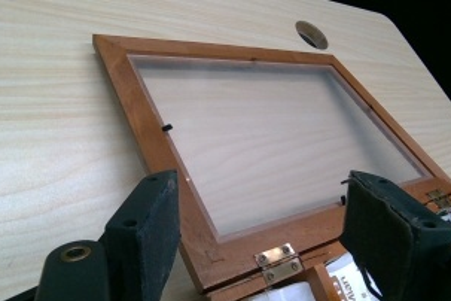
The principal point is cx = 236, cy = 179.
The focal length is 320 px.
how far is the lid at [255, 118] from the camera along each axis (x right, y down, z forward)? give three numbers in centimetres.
1.6, -5.3, 28.1
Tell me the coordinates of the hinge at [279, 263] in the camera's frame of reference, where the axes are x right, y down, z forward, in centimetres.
2.1, 4.2, 16.3
